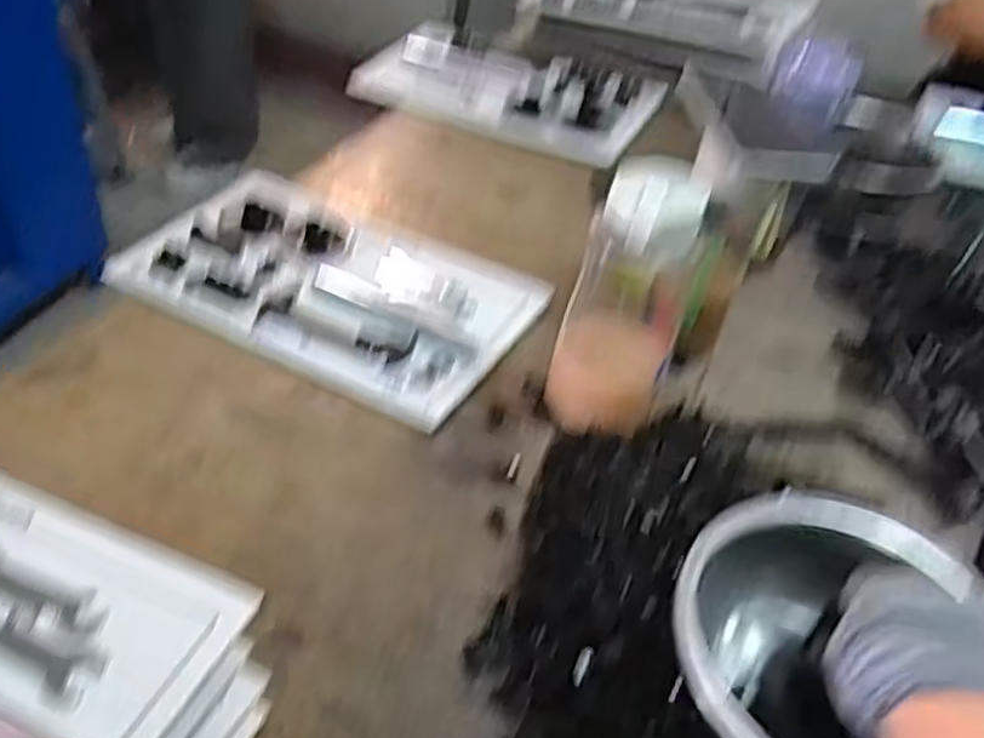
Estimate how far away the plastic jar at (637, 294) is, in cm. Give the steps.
Edges: (671, 157), (587, 431)
Physical size ~ 22.1 cm
Size in the image = sqrt((671 - 587)**2 + (431 - 157)**2) = 287 px
Focal length ~ 850 px
Depth = focal length * physical size / size in the image = 850 * 22.1 / 287 = 65.5 cm
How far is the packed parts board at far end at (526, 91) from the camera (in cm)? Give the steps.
Edges: (368, 59), (643, 129)
Physical size ~ 38.4 cm
Size in the image = sqrt((643 - 368)**2 + (129 - 59)**2) = 284 px
Depth = focal length * physical size / size in the image = 850 * 38.4 / 284 = 114.9 cm
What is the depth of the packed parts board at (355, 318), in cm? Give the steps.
Edges: (104, 267), (552, 295)
Physical size ~ 43.0 cm
Size in the image = sqrt((552 - 104)**2 + (295 - 267)**2) = 449 px
Depth = focal length * physical size / size in the image = 850 * 43.0 / 449 = 81.4 cm
